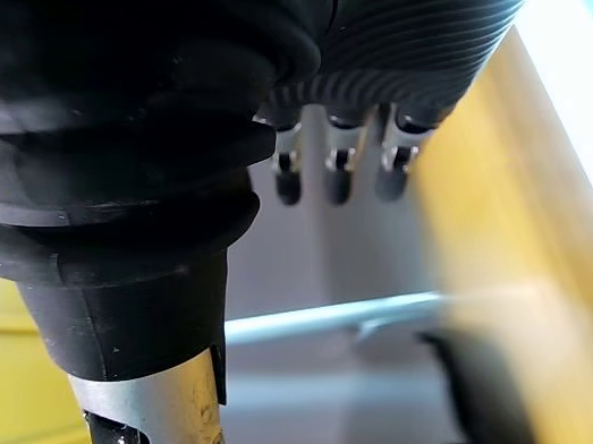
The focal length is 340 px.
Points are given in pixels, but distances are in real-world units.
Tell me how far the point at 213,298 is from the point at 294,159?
9.6 centimetres

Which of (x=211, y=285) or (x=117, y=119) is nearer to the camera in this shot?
(x=117, y=119)

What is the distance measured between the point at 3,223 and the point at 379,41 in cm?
8.1

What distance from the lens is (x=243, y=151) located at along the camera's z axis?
0.066m

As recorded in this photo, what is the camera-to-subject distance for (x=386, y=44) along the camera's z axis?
0.074 meters

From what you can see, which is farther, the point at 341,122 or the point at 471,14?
the point at 341,122

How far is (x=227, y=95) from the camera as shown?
0.061m

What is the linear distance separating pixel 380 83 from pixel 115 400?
0.316ft

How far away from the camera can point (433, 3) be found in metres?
0.064

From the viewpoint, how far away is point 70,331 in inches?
2.61

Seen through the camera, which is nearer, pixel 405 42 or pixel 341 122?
pixel 405 42

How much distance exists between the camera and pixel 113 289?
63mm

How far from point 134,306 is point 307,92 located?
0.218ft

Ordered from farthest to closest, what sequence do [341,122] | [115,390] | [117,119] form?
[341,122] > [115,390] > [117,119]

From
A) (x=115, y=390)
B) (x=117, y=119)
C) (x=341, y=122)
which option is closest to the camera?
(x=117, y=119)

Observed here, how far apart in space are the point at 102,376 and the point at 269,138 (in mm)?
62

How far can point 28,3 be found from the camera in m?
0.038

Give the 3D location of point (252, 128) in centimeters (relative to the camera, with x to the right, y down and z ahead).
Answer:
(-0.9, -1.9, 6.9)

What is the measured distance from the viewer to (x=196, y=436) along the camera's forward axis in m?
0.079

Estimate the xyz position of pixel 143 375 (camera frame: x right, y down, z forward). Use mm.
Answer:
(-32, 32, 70)

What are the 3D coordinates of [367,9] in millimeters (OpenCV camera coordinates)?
(13, -38, 64)

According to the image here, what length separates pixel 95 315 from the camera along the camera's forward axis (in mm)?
64
